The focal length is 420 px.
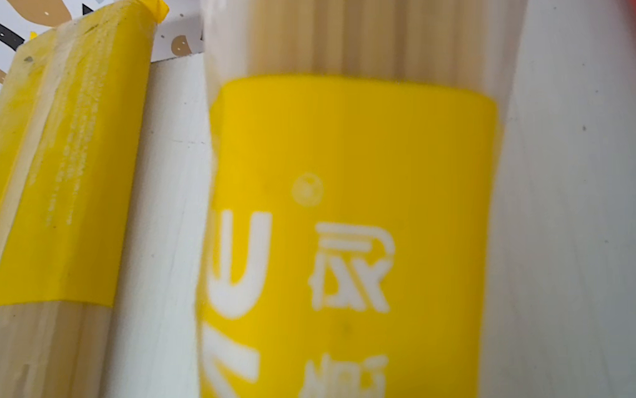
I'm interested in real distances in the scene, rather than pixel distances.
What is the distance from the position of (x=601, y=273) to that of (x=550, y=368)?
0.100 feet

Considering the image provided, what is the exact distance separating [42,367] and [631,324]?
178mm

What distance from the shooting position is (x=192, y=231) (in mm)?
172

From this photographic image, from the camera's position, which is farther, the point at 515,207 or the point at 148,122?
the point at 148,122

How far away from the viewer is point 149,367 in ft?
0.504

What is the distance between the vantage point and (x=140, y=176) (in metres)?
0.194

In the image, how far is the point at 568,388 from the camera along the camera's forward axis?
0.364 ft

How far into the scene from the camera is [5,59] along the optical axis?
1.391 ft

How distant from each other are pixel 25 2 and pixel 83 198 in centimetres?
29.7

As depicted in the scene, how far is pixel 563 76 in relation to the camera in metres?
0.148

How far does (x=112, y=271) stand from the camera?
0.165 m

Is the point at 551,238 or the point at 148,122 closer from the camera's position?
the point at 551,238

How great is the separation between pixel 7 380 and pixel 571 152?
19.6 centimetres

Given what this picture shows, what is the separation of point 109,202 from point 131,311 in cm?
4.1

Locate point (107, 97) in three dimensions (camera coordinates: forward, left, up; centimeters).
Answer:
(18.8, 9.1, 4.1)

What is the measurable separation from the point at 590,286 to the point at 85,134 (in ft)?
0.627

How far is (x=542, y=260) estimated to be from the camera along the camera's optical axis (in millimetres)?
126

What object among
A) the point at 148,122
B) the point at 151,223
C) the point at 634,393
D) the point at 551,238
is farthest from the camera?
the point at 148,122

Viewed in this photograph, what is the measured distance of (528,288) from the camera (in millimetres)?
124

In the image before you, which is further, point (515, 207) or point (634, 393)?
point (515, 207)

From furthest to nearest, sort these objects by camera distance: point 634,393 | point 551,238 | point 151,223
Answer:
point 151,223 → point 551,238 → point 634,393

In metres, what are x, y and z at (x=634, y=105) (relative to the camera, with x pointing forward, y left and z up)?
(0.136, -0.107, 0.029)

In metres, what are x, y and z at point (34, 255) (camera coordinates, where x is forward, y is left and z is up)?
(0.157, 0.102, -0.019)
